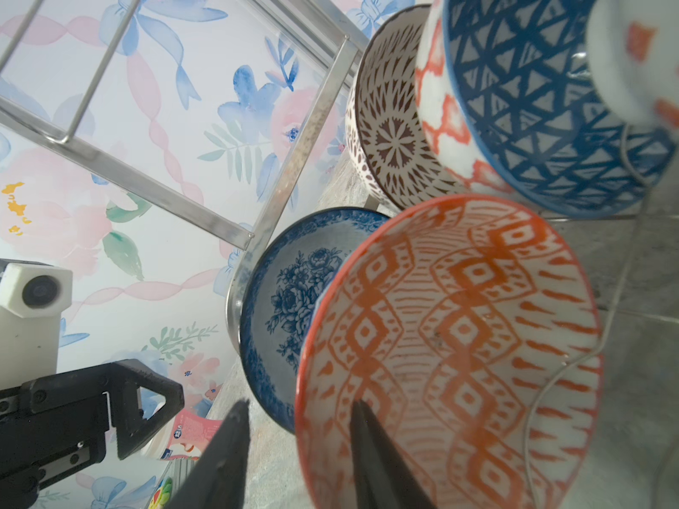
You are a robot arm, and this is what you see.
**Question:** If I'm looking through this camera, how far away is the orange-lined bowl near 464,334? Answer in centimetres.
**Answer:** Close to 14.5 centimetres.

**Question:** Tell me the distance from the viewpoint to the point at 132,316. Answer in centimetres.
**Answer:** Approximately 46.8 centimetres.

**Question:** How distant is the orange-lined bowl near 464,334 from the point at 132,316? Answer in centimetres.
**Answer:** It's about 54.6 centimetres.

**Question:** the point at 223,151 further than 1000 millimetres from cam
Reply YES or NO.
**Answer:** NO

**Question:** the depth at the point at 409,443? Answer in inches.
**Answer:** The depth is 5.2 inches.

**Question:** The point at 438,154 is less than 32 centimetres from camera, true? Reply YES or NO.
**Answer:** YES

